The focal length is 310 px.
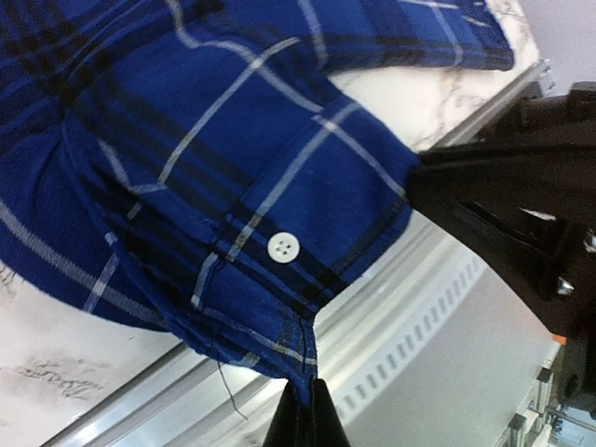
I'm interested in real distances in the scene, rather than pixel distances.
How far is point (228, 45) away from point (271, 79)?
2.3 centimetres

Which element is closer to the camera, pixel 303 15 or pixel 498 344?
pixel 303 15

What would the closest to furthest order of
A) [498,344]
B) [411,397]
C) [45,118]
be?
[45,118] → [411,397] → [498,344]

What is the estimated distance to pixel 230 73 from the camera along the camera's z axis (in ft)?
0.36

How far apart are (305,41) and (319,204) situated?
0.08 meters

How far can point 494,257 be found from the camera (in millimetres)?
94

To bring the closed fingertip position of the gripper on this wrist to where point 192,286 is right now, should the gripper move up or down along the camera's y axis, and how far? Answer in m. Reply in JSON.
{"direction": "up", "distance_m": 0.031}

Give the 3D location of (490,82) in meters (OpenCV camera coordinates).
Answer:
(0.181, -0.143, 0.245)

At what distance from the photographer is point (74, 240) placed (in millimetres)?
104

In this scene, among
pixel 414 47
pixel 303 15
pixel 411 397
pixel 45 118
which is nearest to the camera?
pixel 45 118

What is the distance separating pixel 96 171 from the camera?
0.10 m

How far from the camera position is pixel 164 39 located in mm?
104

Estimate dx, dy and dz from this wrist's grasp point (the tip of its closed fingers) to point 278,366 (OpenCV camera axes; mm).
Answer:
(-10, -4, 13)

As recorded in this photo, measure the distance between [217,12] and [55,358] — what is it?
0.571 feet

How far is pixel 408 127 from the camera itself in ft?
0.63

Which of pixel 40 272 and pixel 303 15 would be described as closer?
pixel 40 272

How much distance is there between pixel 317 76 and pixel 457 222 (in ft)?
0.26

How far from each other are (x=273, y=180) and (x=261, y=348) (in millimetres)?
64

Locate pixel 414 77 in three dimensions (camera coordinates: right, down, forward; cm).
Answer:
(7.7, -10.6, 19.2)

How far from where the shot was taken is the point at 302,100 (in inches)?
4.62

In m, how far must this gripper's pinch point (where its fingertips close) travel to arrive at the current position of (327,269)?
0.05

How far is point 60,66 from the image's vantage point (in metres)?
0.09

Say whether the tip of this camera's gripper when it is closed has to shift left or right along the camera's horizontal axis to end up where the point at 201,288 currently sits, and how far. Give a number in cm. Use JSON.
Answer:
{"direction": "left", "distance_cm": 4.1}

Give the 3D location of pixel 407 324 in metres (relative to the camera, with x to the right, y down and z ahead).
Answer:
(0.075, 0.068, 0.212)

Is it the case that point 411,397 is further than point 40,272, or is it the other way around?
point 411,397

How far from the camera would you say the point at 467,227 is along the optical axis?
98mm

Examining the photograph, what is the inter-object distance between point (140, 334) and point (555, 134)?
18.0 centimetres
